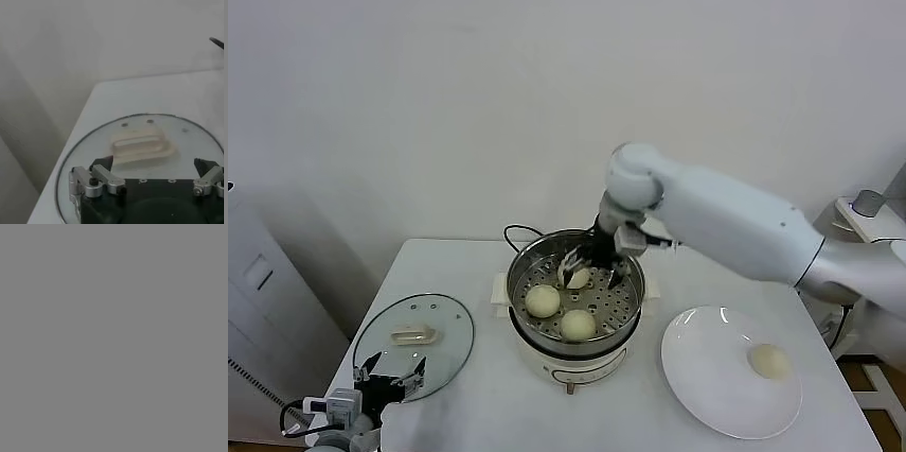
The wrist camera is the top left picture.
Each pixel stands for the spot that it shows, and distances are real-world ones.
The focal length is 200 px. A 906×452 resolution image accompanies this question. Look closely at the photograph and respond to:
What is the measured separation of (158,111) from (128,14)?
0.281m

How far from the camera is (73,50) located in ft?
2.022

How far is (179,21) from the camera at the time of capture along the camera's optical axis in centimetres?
52.3

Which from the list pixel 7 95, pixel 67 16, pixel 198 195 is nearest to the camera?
pixel 198 195

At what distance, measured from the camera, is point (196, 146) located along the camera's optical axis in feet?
1.102

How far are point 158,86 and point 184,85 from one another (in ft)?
0.233

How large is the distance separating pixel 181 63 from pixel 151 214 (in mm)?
544

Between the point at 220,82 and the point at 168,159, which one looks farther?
the point at 220,82

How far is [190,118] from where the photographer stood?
1.340 ft

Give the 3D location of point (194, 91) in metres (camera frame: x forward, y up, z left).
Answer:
(0.494, 0.053, -0.213)

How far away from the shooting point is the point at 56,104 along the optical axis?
736 mm

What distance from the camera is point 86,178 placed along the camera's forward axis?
6.48 inches

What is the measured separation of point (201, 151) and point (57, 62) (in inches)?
19.83

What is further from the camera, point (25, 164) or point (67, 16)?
point (25, 164)

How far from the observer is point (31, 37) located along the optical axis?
0.614 metres

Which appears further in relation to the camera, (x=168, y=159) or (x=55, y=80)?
(x=55, y=80)

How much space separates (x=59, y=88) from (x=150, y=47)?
1.073 ft

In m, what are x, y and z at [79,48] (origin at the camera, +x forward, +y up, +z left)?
(0.611, 0.187, 0.091)

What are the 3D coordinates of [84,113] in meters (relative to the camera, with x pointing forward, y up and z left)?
(0.509, -0.004, 0.066)

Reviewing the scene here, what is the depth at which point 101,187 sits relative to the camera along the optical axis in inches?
5.96

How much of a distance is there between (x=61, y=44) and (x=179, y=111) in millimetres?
396

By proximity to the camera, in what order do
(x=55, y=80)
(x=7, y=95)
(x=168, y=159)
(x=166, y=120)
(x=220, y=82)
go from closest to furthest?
(x=168, y=159), (x=166, y=120), (x=220, y=82), (x=55, y=80), (x=7, y=95)

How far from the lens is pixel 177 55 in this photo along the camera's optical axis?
574mm
